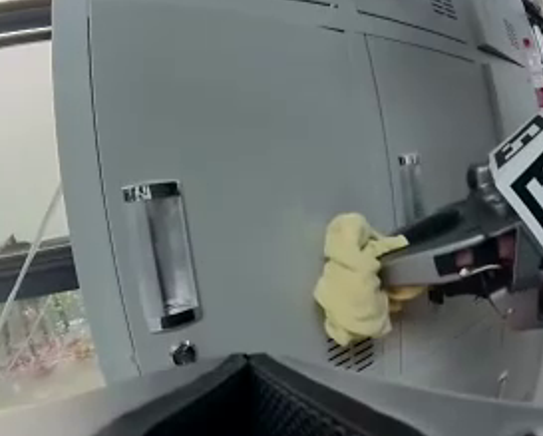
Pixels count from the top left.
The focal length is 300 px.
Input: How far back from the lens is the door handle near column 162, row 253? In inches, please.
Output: 8.3 inches
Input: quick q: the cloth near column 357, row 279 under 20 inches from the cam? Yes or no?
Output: Yes
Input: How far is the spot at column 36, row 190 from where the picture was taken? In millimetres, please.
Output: 900 millimetres
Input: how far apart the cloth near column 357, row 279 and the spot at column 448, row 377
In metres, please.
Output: 0.330 metres
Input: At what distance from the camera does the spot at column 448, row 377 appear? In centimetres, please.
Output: 40.7 centimetres
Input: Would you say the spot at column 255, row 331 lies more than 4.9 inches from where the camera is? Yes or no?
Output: Yes
